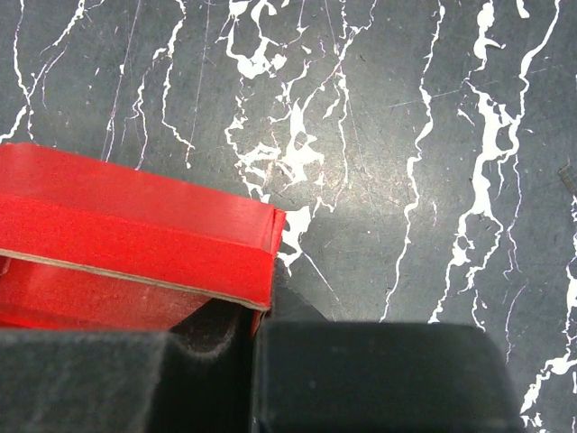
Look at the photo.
Please tell me the depth of the surface at (350, 291) as seen from the camera.
Answer: 20.2 cm
Compute the depth of the surface at (230, 235) in camera coordinates.
Answer: 10.4 cm
What is the Euclidean distance between the surface at (118, 121) and the surface at (295, 282)?
Answer: 12.1 cm
How far away does the surface at (295, 282) sit from the point where this was shot?
Answer: 20.1 cm
